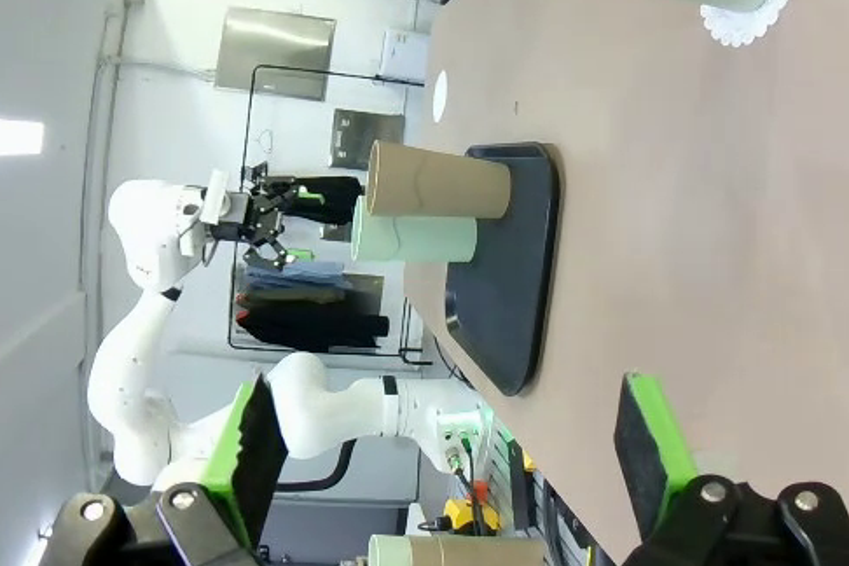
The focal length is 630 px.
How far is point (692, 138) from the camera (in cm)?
39.4
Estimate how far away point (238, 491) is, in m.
0.107
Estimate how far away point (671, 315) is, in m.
0.401
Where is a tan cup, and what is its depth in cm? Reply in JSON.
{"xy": [414, 182], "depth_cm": 68.9}
